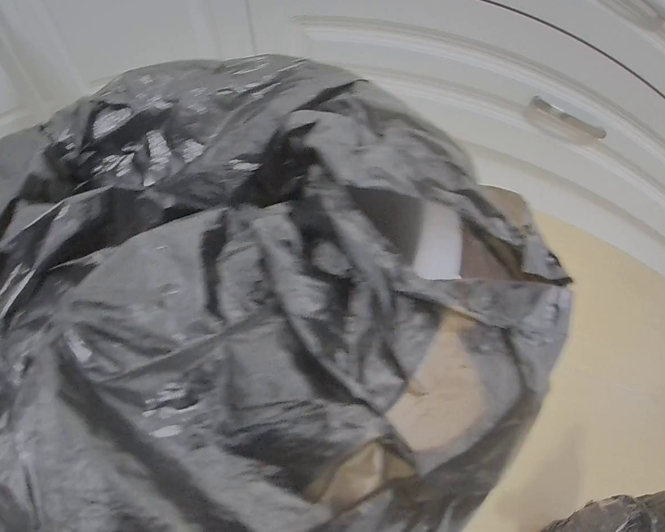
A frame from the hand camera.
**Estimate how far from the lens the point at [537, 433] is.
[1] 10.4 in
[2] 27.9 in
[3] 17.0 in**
[1]

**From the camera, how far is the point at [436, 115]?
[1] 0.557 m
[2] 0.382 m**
[2]

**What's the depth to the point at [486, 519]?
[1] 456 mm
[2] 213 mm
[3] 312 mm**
[2]

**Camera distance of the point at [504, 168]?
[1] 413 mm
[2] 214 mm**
[1]

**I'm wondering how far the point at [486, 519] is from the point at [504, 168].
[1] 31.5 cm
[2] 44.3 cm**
[2]

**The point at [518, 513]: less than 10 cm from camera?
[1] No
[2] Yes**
[1]

